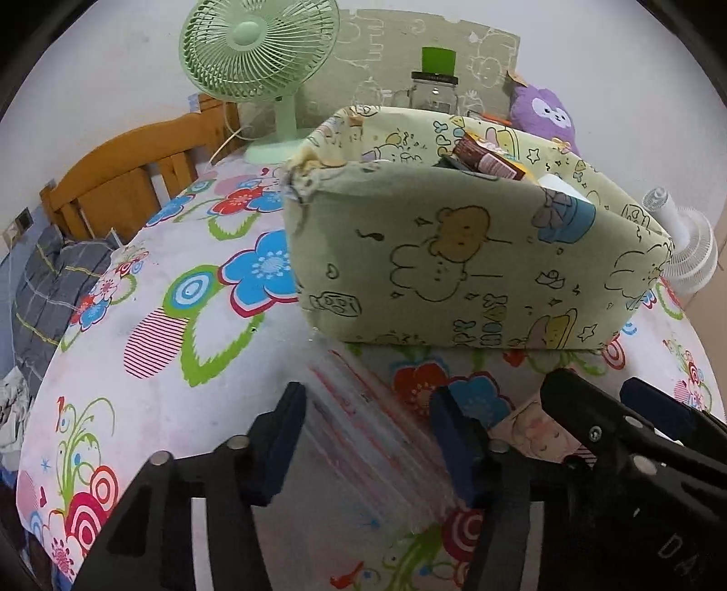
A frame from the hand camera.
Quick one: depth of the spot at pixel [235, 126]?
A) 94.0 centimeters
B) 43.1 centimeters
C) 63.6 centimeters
B
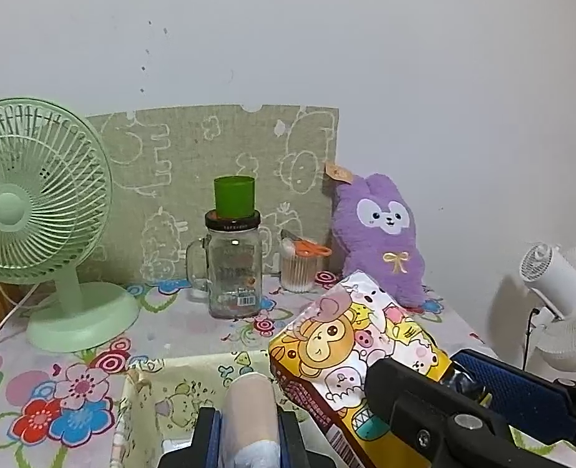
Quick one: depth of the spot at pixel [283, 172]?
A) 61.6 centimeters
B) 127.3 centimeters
A
